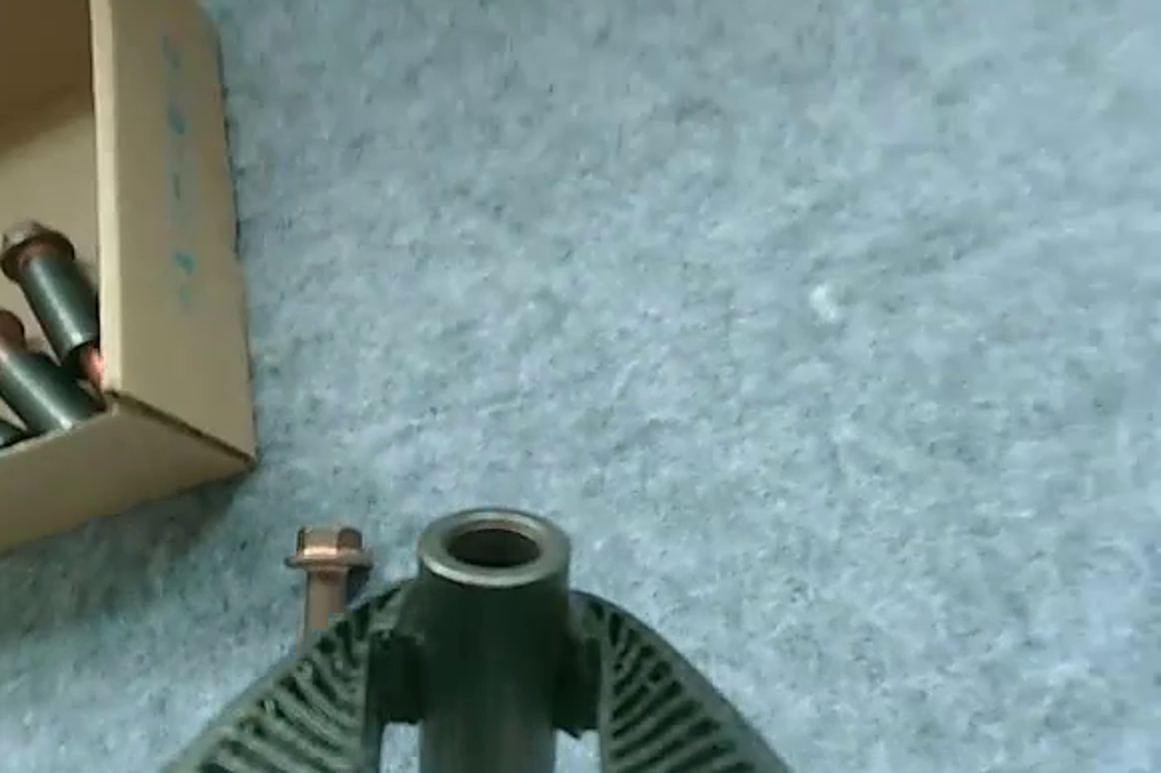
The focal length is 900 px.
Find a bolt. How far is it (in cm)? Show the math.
Location: (325, 577)
Endpoints: (307, 582), (371, 568)
Size in pixels = √((371 - 307)² + (582 - 568)²) = 66 px
True size ≈ 1.6 cm
Distance = focal length × true size / size in pixels = 900 × 1.6 / 66 = 21.8 cm
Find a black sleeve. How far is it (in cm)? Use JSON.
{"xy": [487, 727], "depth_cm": 11.0}
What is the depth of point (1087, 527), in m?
0.177
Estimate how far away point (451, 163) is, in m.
0.249
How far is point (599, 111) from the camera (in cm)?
23.9
